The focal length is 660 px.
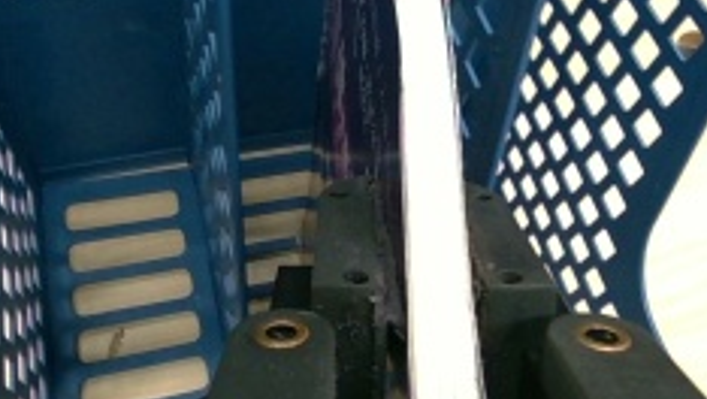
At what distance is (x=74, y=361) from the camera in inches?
12.26

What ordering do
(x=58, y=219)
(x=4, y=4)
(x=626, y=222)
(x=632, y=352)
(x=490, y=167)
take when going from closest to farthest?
(x=632, y=352)
(x=490, y=167)
(x=4, y=4)
(x=626, y=222)
(x=58, y=219)

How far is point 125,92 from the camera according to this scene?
0.31 meters

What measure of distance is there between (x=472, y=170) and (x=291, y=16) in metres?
0.12

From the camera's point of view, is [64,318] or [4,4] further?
[64,318]

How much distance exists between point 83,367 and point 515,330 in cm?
28.1

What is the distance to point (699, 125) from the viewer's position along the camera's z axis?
23.2cm

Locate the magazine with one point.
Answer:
(421, 143)

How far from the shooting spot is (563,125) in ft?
1.01

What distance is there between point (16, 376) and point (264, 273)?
0.13 meters

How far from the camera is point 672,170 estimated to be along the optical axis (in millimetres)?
247

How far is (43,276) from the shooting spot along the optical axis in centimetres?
32.2

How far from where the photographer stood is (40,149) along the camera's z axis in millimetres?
330

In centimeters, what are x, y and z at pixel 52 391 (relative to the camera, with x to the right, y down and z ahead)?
(-13.7, 8.7, 29.7)

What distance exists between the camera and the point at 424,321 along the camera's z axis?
72 millimetres

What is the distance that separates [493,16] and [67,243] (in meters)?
0.25

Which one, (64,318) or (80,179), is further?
(80,179)

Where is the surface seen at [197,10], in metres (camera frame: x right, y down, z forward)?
(-0.049, -0.060, 0.208)
